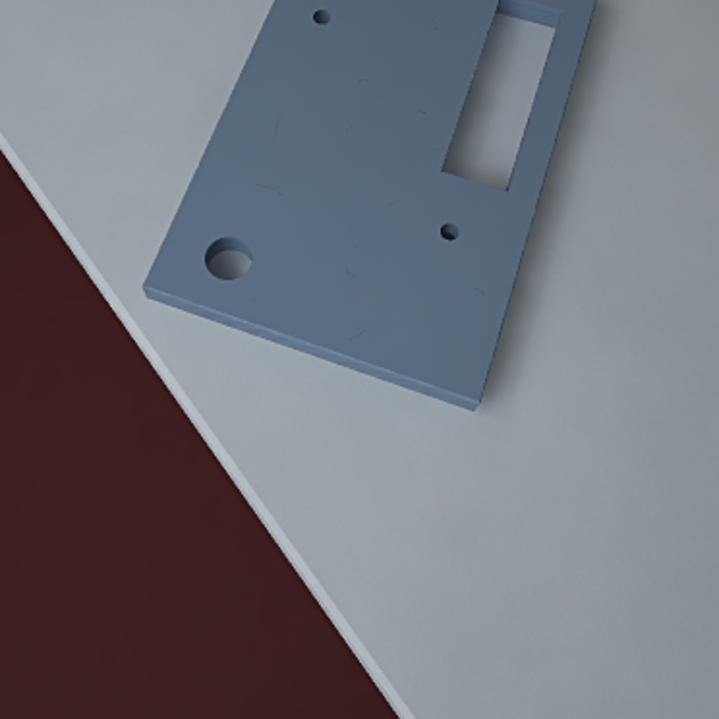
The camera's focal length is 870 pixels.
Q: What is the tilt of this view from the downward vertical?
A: About 17 deg.
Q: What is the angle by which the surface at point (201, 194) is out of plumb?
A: About 90 deg.
